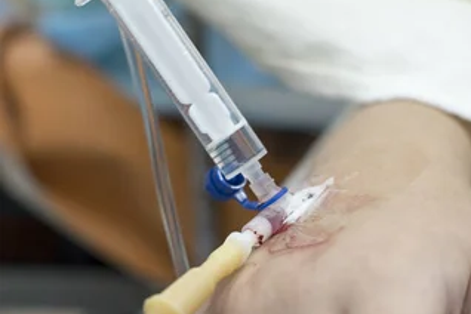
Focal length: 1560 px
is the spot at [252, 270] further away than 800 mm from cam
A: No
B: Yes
A
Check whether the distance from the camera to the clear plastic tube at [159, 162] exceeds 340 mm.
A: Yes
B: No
A
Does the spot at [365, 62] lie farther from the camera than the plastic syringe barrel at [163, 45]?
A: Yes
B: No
A
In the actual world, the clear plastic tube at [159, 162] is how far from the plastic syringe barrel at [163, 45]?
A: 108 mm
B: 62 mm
B
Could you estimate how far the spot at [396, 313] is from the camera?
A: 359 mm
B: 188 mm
A
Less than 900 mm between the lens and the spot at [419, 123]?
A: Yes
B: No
A
